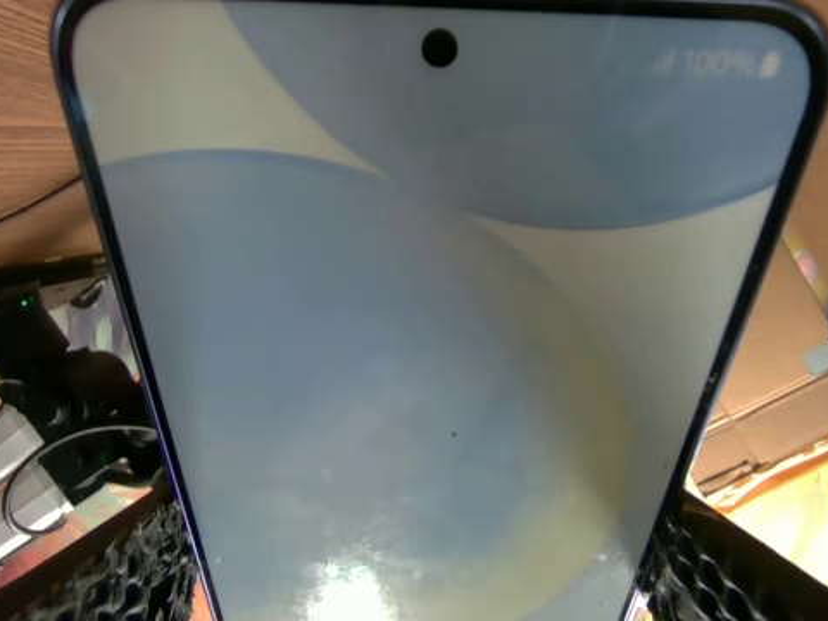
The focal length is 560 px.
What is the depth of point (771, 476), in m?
1.004
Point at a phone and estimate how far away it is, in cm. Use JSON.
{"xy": [440, 199], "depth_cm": 6.2}
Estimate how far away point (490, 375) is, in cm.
7.2
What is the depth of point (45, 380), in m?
0.483
